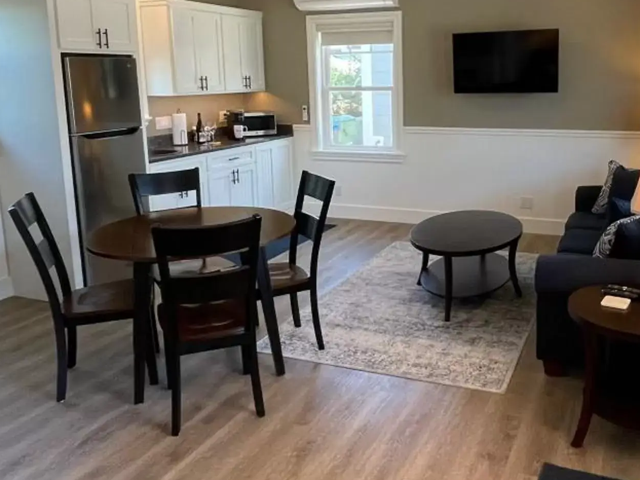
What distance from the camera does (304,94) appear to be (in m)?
6.33

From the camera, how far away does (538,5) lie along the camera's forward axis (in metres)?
4.98

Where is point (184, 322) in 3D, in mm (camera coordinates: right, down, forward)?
(-577, 344, 2939)

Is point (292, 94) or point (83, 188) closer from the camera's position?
point (83, 188)

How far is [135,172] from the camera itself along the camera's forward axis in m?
4.82

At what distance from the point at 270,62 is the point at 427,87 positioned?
176 centimetres

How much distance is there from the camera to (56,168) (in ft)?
14.2

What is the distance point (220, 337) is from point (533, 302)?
7.14ft

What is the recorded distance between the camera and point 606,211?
3982mm

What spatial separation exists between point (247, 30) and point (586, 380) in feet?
16.2

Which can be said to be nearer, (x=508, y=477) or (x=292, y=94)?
(x=508, y=477)

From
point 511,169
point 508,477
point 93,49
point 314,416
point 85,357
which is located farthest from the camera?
point 511,169

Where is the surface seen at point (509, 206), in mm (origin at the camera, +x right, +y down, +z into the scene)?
(1849, -343, 5614)

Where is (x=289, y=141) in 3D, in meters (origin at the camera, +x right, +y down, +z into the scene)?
(-0.27, -1.09, 6.46)

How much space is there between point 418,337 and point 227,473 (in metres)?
1.40

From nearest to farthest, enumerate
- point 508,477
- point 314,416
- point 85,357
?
point 508,477 < point 314,416 < point 85,357

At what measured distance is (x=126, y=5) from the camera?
4.59 m

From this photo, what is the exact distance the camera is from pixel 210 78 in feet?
18.9

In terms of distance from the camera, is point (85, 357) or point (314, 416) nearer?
point (314, 416)

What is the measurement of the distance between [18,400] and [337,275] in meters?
2.19

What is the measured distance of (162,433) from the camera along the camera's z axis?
115 inches

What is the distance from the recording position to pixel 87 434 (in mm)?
2969

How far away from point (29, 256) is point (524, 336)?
342cm
